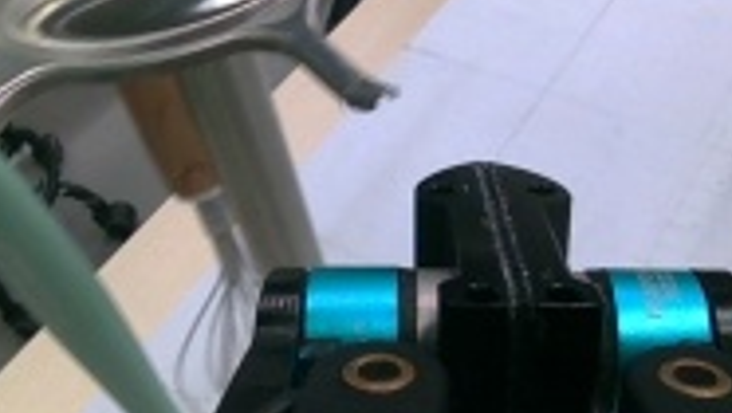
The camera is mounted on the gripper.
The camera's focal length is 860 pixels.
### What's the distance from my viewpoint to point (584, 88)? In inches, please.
25.8

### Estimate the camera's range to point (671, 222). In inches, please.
22.3

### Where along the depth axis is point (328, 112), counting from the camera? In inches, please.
27.0

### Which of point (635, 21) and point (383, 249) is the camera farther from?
point (635, 21)

